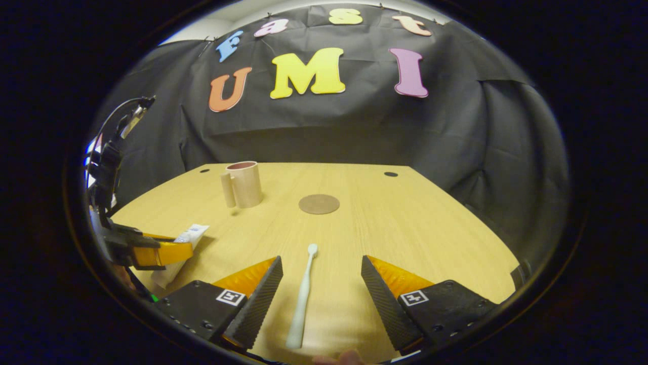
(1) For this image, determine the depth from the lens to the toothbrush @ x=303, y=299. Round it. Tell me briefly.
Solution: Close to 6 inches.
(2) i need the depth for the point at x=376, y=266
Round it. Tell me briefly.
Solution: About 5 inches from the camera.
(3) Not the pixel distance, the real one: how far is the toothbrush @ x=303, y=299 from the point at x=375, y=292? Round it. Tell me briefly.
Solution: That's roughly 4 inches.
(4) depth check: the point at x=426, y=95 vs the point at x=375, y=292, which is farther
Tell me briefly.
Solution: It would be the point at x=426, y=95.
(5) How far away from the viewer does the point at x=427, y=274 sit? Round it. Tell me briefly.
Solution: 7 inches, roughly.
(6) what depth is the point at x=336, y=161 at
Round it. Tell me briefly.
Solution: 29 inches from the camera.
